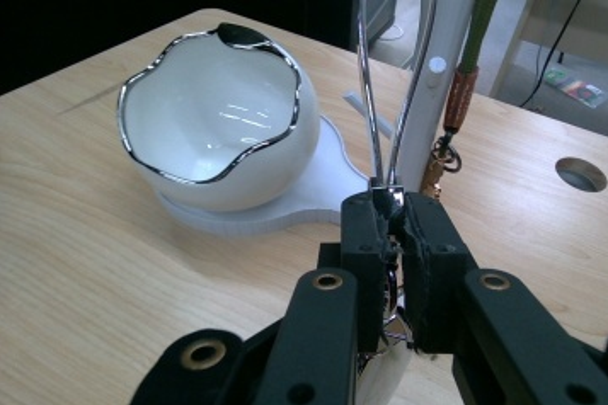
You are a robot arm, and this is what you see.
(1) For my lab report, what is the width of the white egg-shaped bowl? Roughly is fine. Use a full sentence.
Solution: Measured across, the white egg-shaped bowl comes to 0.12 m.
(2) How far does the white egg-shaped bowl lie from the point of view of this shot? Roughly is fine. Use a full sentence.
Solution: From where the picture was taken, the white egg-shaped bowl is about 0.30 m away.
